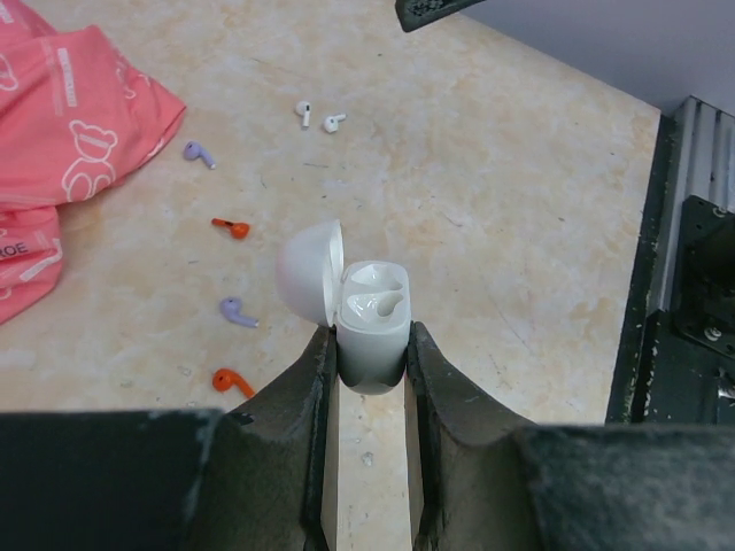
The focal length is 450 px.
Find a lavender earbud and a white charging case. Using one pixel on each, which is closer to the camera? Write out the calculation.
Lavender earbud: pixel (231, 307), depth ≈ 34.3 cm
White charging case: pixel (363, 299), depth ≈ 12.3 cm
Depths: 12.3 < 34.3
Answer: white charging case
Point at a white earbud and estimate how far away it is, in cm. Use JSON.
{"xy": [302, 108], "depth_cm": 46.5}
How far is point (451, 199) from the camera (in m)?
0.454
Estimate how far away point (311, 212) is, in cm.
41.1
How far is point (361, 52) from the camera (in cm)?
54.2
